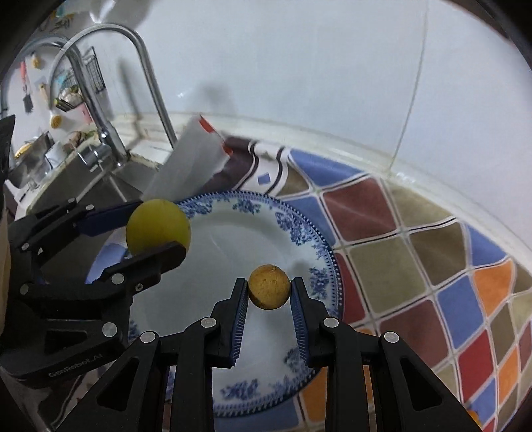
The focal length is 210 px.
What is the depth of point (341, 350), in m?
0.060
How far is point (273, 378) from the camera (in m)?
0.118
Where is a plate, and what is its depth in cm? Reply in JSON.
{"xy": [299, 229], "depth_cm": 18.9}
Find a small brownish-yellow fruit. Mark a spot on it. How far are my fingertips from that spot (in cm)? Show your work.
Where the fingertips would meet: pixel (270, 285), depth ≈ 12.9 cm
Small brownish-yellow fruit: pixel (268, 291), depth ≈ 10.9 cm
Forward = object depth - fingertip depth = 10.9 - 12.9 = -2.0 cm
Right of the fingertips ≈ -0.1 cm
Down from the fingertips ≈ -0.2 cm
Distance = √(forward² + right² + down²) = √((-2.0)² + (-0.1)² + (-0.2)²) = 2.0 cm
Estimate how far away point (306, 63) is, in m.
0.145
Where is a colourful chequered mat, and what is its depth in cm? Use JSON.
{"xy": [416, 239], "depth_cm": 17.8}
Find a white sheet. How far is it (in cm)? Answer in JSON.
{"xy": [186, 166], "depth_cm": 21.3}
